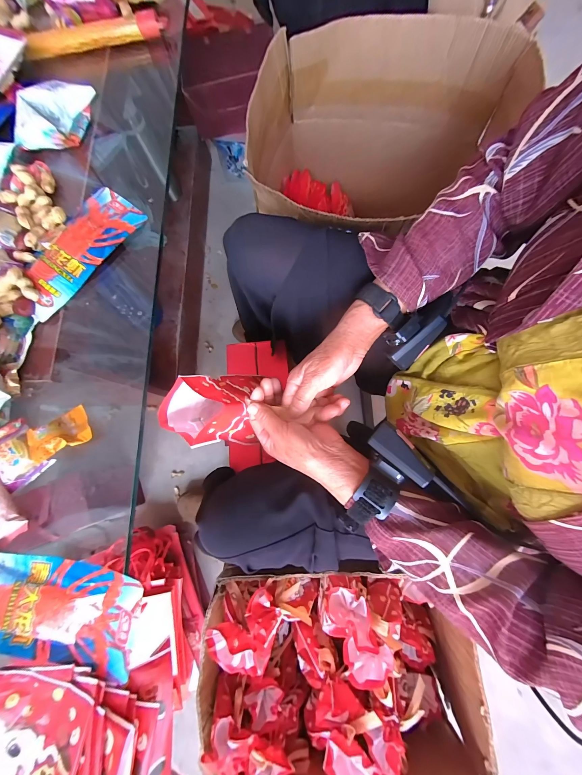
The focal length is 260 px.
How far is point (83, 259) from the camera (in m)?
0.344
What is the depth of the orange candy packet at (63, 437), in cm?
30.2
